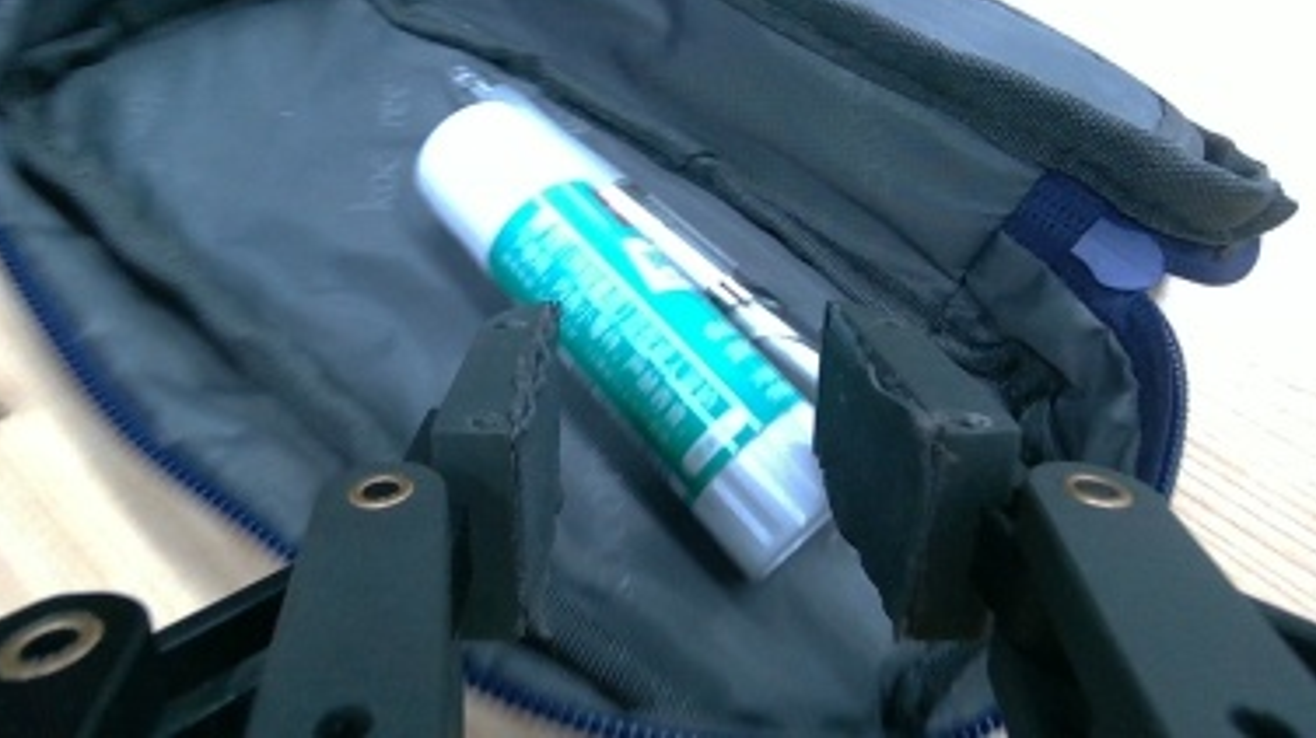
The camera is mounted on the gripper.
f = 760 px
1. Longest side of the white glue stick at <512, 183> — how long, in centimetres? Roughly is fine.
10 centimetres
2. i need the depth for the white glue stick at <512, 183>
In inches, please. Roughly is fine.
5 inches
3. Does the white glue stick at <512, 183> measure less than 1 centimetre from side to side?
No
